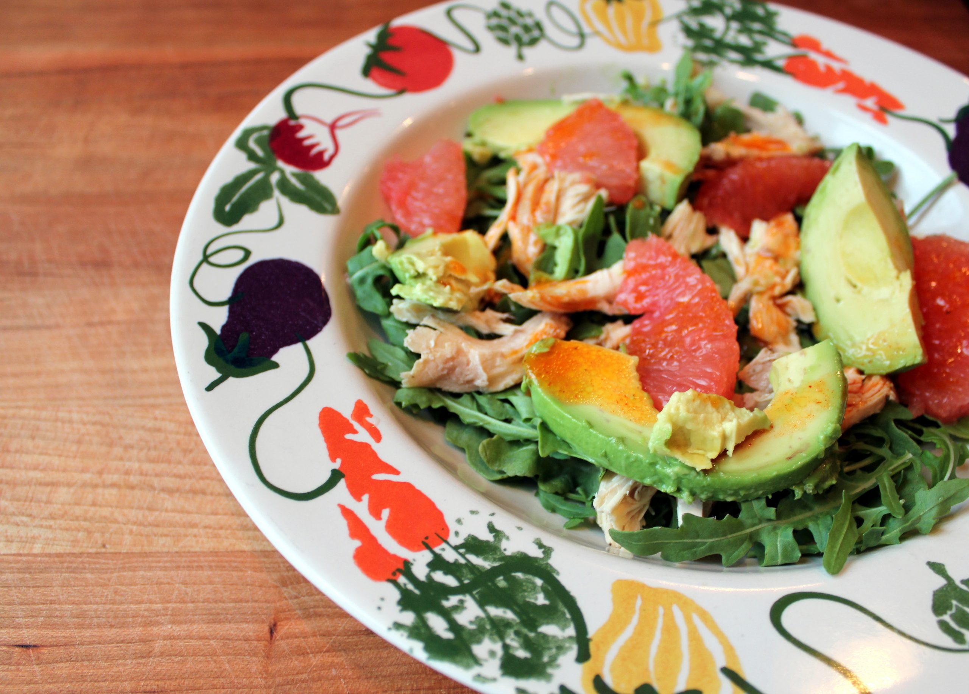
**How far do you reckon the chicken piece @ column 474, row 354 is from the avocado slice @ column 628, row 419? Use a full sentence.**
The direct distance between the chicken piece @ column 474, row 354 and the avocado slice @ column 628, row 419 works out to 0.059 metres.

**Compare the depth of the chicken piece @ column 474, row 354 and the mashed avocado chunk @ column 703, row 427. Which is farther? Use a full sentence.**
Out of the chicken piece @ column 474, row 354 and the mashed avocado chunk @ column 703, row 427, the one further from the camera is the chicken piece.

**Tell me how far into the scene the grapefruit segment @ column 676, row 324 sits, measured from the camera. Use a full sentence.**
The z-distance from the camera to the grapefruit segment @ column 676, row 324 is 0.276 metres.

